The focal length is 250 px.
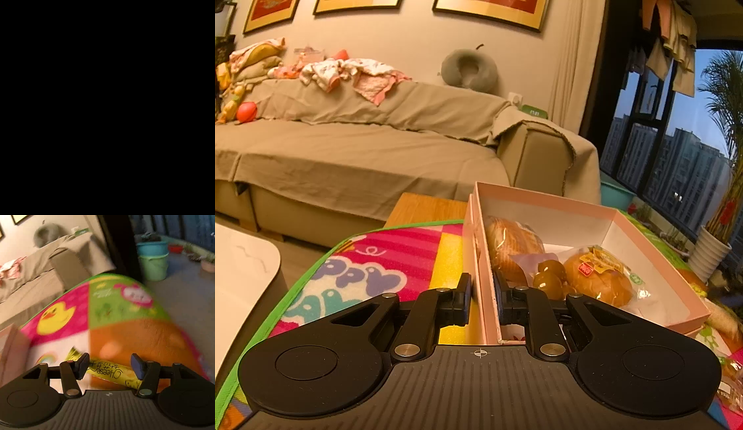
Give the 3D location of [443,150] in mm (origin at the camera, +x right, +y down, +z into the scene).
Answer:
(-141, -265, 936)

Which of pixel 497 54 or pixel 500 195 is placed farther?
pixel 497 54

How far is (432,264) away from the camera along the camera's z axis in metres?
0.229

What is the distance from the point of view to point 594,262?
21.6 cm

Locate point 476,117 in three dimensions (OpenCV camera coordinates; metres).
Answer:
(-0.020, -0.534, 1.239)

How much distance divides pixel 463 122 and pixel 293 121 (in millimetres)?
1030

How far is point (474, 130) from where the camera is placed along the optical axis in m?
1.256

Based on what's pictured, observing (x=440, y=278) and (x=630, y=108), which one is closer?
(x=440, y=278)

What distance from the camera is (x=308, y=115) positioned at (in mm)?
1124

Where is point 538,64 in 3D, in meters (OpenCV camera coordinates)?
(0.370, -0.969, 1.315)

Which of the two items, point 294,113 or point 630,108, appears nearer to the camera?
point 294,113

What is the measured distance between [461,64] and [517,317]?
149.7cm

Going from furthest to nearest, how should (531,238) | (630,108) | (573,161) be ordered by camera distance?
(630,108) → (573,161) → (531,238)

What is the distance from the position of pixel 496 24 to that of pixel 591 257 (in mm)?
1570

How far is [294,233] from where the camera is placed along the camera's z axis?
81.2 centimetres

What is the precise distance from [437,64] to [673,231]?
8.351ft

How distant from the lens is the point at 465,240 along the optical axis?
9.89 inches

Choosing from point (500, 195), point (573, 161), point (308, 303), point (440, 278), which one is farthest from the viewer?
point (573, 161)

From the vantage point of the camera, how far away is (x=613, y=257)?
0.220 metres

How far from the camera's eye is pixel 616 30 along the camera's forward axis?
0.825 meters

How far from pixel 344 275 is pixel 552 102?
1.337 meters

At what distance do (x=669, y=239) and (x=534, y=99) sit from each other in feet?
5.676

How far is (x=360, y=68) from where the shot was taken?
1048mm
